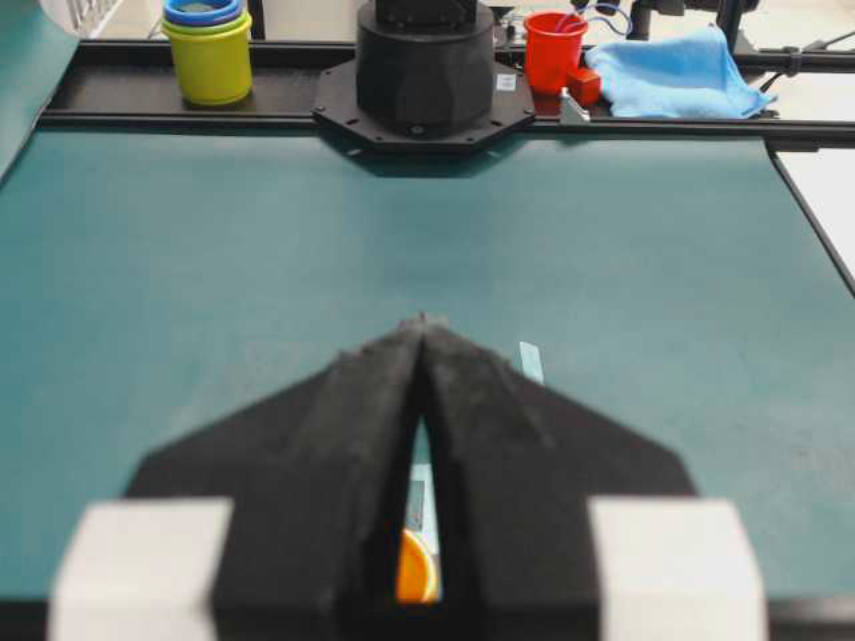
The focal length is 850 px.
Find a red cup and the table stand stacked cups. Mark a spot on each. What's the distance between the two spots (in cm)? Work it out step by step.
Red cup: pixel (553, 50), depth ~ 73.8 cm
Table stand stacked cups: pixel (209, 47), depth ~ 72.0 cm
Difference in the image plane ~ 29.5 cm
Depth difference = 73.8 - 72.0 = 1.8 cm
Straight-line distance = sqrt(difference in the image plane**2 + depth difference**2) = sqrt(29.5**2 + 1.8**2) = 29.6 cm
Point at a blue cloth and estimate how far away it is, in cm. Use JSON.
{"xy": [664, 74], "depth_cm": 78.5}
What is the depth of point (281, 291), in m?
0.555
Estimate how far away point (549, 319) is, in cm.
53.5
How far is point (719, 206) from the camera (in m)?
0.647
